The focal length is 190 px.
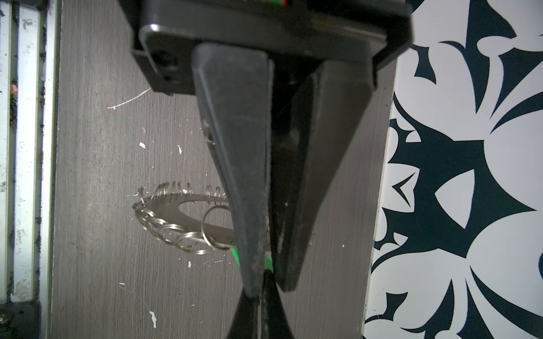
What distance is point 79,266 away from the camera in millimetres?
315

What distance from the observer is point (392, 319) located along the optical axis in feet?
1.70

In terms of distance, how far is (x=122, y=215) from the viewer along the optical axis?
13.02 inches

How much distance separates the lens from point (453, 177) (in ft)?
1.38

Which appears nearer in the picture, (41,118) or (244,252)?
(244,252)

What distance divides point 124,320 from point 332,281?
472mm

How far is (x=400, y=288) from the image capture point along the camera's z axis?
50.5 cm

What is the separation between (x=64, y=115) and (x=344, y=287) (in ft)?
2.30

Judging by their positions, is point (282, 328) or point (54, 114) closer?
point (282, 328)

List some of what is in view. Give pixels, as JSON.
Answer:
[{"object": "keyring", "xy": [167, 202]}]

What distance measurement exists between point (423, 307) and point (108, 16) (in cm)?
84.9

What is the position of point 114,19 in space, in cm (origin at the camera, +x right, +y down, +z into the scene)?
(-23.2, -23.0, 30.6)

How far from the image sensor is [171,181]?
353mm

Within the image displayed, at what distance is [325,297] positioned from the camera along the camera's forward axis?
50.5 cm

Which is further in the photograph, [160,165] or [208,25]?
[160,165]

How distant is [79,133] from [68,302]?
262 mm

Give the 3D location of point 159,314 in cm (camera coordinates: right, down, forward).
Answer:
(-19.1, 25.9, 36.5)

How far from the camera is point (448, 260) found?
0.42 metres
